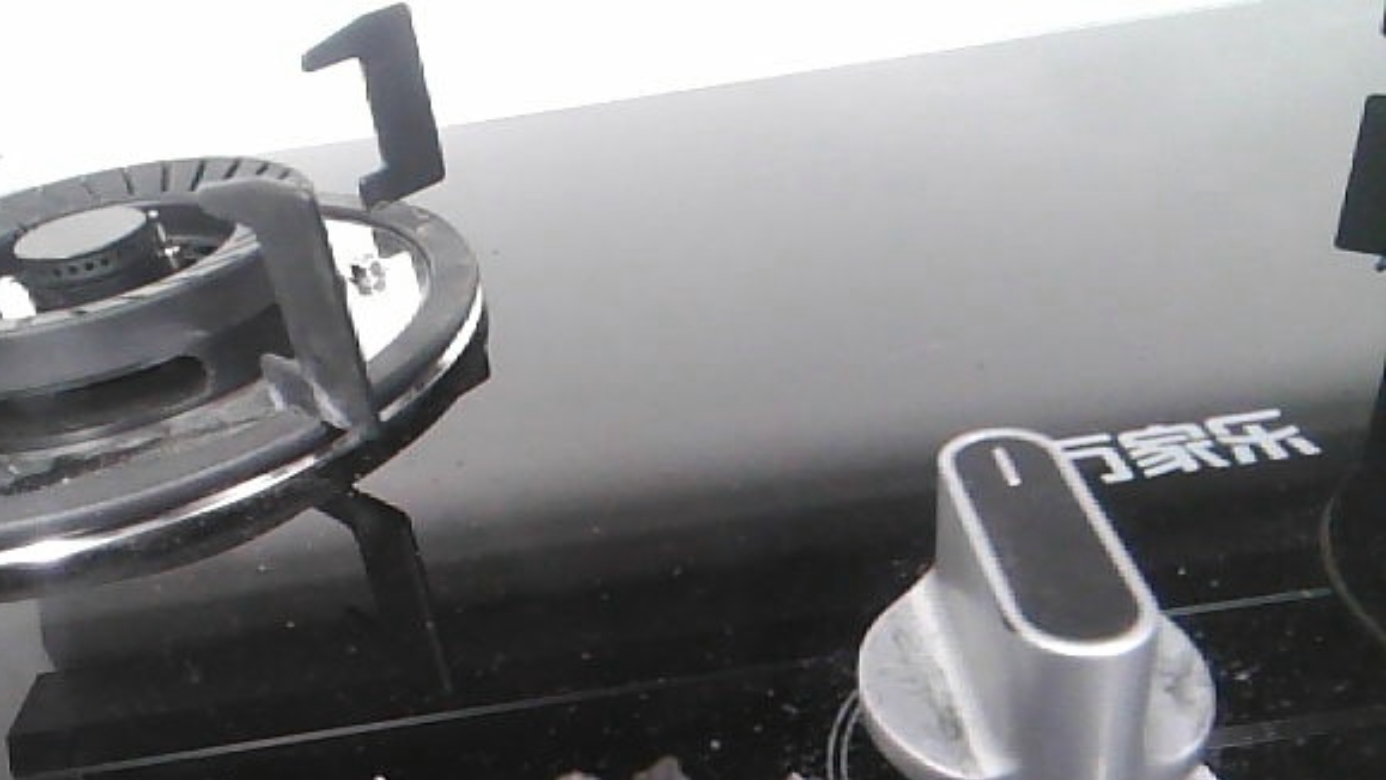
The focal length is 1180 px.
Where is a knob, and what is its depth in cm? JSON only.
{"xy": [1040, 632], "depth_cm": 12.8}
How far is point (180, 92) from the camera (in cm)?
52.1
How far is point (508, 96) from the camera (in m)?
0.55
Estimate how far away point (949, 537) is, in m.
0.15
